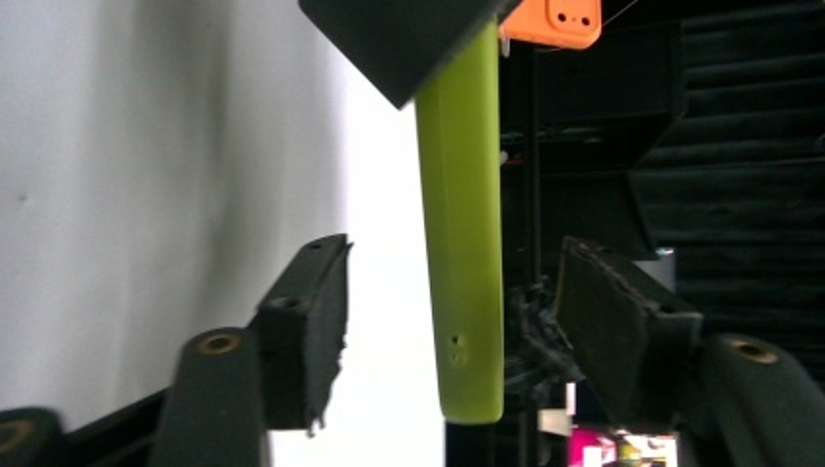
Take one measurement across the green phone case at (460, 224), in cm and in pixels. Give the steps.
Actual size ~ 2.1 cm
Edge pixels: (427, 225), (499, 223)
Apparent size = sqrt((499 - 427)**2 + (225 - 223)**2) = 72 px
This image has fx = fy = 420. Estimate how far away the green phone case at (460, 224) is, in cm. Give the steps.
Distance from the camera = focal length * actual size / apparent size = 420 * 2.1 / 72 = 12.2 cm
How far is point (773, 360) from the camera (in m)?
0.062
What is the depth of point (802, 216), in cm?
196.0
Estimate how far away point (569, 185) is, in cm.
141.1
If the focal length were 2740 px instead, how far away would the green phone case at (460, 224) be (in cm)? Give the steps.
Distance from the camera = focal length * actual size / apparent size = 2740 * 2.1 / 72 = 79.9 cm
